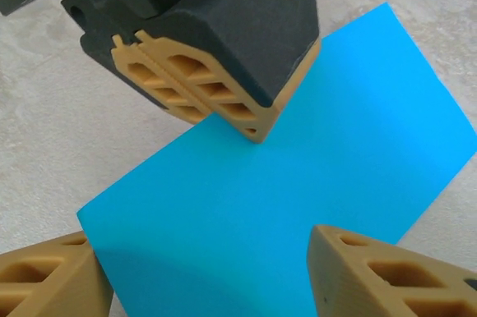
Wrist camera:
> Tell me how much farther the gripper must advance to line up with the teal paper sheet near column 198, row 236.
0.5 cm
